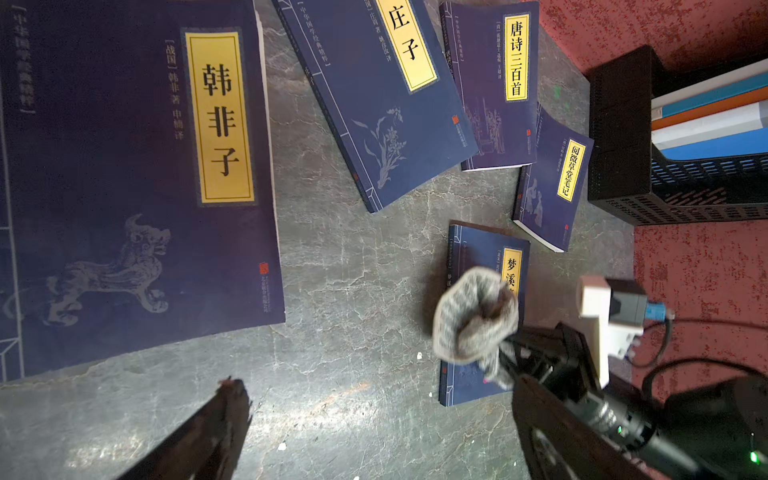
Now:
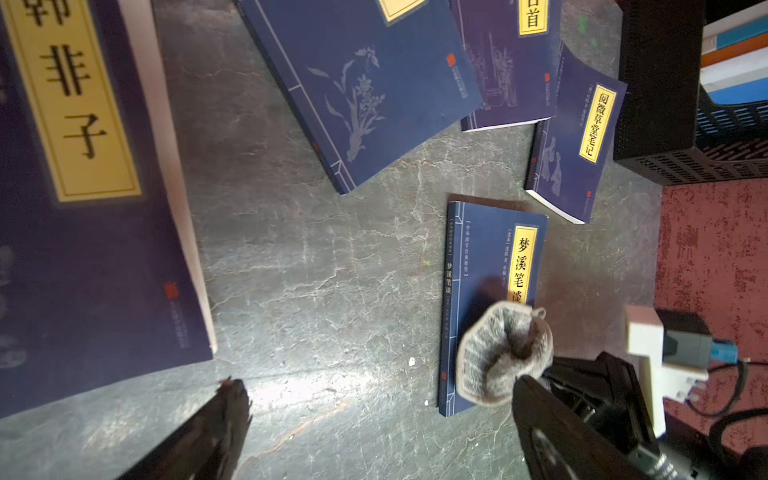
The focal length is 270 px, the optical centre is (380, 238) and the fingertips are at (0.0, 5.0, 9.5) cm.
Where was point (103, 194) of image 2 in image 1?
[229, 199]
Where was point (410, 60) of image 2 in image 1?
[425, 118]
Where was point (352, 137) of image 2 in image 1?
[381, 171]
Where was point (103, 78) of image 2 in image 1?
[243, 126]
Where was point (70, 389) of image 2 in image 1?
[190, 334]
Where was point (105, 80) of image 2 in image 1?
[244, 128]
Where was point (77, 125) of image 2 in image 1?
[221, 154]
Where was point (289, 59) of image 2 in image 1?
[341, 114]
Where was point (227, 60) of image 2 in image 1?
[299, 113]
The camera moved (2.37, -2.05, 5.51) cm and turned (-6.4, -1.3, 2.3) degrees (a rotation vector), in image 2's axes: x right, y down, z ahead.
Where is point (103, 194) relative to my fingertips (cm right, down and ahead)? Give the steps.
In image 1: (229, 199)
Lens distortion: small
With the camera's turn undone = (229, 199) rotated by (6.4, 1.3, -2.3) degrees = (232, 174)
Shift in x = 232 - 103 = 129 px
Pixels from centre = 232 - 380 = -148 px
Depth = (focal length * move right - pixels from centre * move ahead) / shift = (270 * 2.37 - (-148) * 5.51) / 129 = (639.9 - (-815.48)) / 129 = 1455.38 / 129 = 11.3 cm
Right of the camera ≈ -11.7 cm
Down from the camera ≈ -1.7 cm
Offset = (right, down, depth) - fingertips = (-11.7, -1.7, 11.3) - (0.0, 5.0, 9.5) = (-11.7, -6.7, 1.8) cm
Between the fingers? no
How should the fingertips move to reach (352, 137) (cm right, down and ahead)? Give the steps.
In image 1: (381, 171)
Lens distortion: small
With the camera's turn undone = (381, 171) rotated by (6.4, 1.3, -2.3) degrees = (384, 138)
Shift in x = 384 - 352 = 32 px
Pixels from centre = 384 - 380 = 4 px
Depth = (focal length * move right - pixels from centre * move ahead) / shift = (270 * 2.37 - 4 * 5.51) / 32 = (639.9 - 22.04) / 32 = 617.86 / 32 = 19.3 cm
Right of the camera ≈ -2.0 cm
Down from the camera ≈ -6.7 cm
Offset = (right, down, depth) - fingertips = (-2.0, -6.7, 19.3) - (0.0, 5.0, 9.5) = (-2.0, -11.7, 9.8) cm
Between the fingers? no
